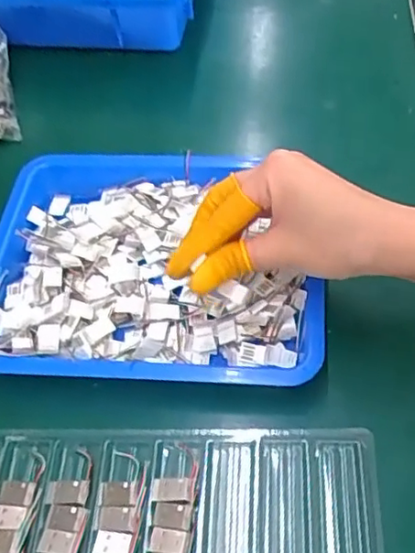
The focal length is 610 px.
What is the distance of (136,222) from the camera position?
0.416 meters

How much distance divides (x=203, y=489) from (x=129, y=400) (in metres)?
0.074

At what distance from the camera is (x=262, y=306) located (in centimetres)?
36.6

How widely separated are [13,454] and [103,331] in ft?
0.275

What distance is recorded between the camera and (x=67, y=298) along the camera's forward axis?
38.0 cm

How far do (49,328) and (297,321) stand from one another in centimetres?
15.1

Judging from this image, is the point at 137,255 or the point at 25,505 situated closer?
the point at 25,505

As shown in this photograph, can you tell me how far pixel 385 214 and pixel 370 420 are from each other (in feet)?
0.387

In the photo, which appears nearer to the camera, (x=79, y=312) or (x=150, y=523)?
(x=150, y=523)

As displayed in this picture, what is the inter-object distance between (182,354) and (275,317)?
2.36 inches

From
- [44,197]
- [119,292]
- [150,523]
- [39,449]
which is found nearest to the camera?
[150,523]

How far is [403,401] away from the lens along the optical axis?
0.346 meters

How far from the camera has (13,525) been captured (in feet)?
1.060

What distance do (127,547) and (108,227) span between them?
20.4 cm

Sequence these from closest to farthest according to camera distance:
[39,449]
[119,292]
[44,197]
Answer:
[39,449], [119,292], [44,197]

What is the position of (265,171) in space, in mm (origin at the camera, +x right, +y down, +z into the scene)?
(30, -55, 315)

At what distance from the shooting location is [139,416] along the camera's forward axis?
1.186 feet

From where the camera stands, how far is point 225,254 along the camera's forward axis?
33.0cm

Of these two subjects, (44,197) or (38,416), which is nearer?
(38,416)

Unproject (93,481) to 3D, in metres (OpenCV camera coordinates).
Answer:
(-0.061, 0.110, 0.333)

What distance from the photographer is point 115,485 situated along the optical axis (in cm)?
32.7

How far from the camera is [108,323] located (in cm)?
37.8

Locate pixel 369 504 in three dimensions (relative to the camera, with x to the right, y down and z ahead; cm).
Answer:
(8.5, 12.0, 31.5)
